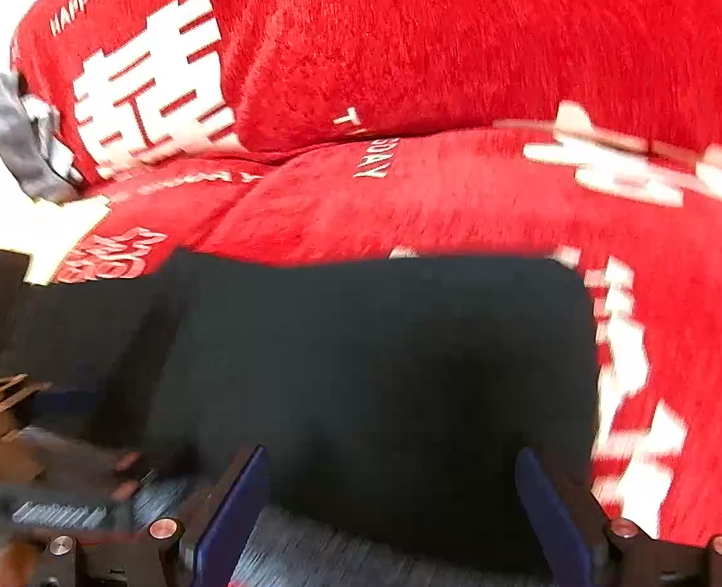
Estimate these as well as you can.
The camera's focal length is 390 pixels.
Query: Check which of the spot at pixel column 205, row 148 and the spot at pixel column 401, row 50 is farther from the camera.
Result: the spot at pixel column 205, row 148
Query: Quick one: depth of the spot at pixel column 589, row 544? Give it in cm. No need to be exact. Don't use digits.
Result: six centimetres
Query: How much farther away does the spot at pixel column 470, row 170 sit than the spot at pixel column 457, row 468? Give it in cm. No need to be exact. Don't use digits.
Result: twenty-two centimetres
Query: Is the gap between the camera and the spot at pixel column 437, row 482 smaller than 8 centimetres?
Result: nope
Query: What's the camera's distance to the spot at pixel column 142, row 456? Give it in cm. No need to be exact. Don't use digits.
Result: fifteen centimetres
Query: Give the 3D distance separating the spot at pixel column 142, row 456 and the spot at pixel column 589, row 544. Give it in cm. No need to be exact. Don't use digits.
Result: seventeen centimetres
